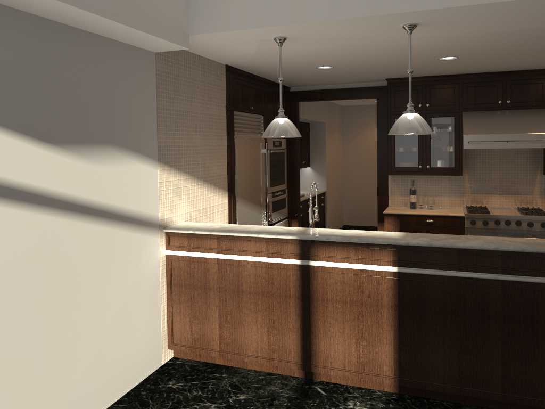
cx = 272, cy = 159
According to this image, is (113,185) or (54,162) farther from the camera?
(113,185)

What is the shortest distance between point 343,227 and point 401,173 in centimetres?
405

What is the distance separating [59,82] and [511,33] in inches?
130

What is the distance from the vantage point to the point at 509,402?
2.97 meters

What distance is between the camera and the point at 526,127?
17.6 ft

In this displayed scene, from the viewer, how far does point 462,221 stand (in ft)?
18.2

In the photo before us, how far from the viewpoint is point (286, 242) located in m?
3.46

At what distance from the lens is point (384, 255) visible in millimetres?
3217

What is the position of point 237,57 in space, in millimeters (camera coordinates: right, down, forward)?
(-339, -980, 4503)

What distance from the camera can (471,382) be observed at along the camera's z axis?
10.0 feet

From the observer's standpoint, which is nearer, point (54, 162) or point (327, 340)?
point (54, 162)

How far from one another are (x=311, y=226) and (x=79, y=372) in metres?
1.93

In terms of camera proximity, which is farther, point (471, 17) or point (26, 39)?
point (471, 17)

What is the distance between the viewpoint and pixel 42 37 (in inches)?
105

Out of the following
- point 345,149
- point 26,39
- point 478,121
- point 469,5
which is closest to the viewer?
point 26,39

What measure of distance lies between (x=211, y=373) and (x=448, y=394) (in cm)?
172

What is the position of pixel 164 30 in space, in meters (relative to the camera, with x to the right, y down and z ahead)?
(-0.75, -0.90, 3.27)

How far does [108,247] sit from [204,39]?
5.68ft

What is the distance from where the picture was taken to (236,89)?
5.13 meters

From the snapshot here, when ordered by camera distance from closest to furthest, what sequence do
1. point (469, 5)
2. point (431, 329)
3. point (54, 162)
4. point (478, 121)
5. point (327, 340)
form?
point (54, 162), point (469, 5), point (431, 329), point (327, 340), point (478, 121)

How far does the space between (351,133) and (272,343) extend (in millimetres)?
7086

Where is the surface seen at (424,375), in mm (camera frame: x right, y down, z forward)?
(1022, 1445, 3150)

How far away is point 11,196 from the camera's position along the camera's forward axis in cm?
247
